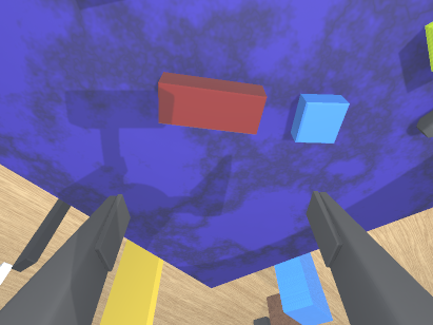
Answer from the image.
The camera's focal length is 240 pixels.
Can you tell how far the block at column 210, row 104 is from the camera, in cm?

17.5cm

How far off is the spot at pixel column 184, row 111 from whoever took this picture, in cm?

17.9cm

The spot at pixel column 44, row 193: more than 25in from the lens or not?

yes

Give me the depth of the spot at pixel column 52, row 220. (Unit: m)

1.283m

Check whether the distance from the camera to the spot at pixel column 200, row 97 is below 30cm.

yes

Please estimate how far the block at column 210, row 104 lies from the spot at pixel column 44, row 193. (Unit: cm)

174.7cm

